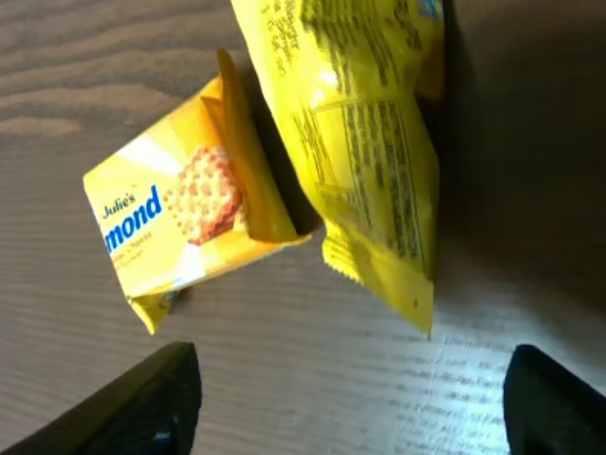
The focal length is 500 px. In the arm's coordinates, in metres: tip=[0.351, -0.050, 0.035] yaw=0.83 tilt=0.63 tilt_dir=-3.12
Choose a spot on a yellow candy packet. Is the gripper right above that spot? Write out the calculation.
Yellow candy packet: at (186, 203)
Going straight down, the gripper lands at: (421, 314)
Error right in the picture ≈ -0.064 m
Error up in the picture ≈ 0.030 m
Picture right, in the arm's axes = (cos(yaw), sin(yaw)) = (cos(0.83), sin(0.83)) = (0.675, 0.738)
Picture up, in the arm's axes = (-sin(yaw), cos(yaw)) = (-0.738, 0.675)
Move = error right × picture right + error up × picture up = -0.064 × (0.675, 0.738) + 0.030 × (-0.738, 0.675) = (-0.065, -0.027) m
Goal = tip + move = (0.351, -0.050) + (-0.065, -0.027) = (0.286, -0.077) m
Distance to move = √((-0.065)² + (-0.027)²) = 0.070 m
Lined up (within 0.02 m)? 0.070 ≥ 0.02, so no
